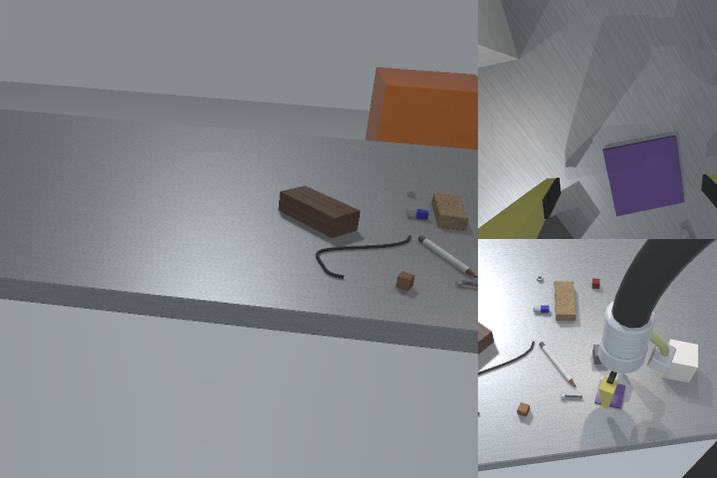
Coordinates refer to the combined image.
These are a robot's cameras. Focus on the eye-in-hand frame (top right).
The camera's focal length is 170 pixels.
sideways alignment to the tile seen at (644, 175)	Right by 1.0 cm
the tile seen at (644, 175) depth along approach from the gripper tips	1.1 cm
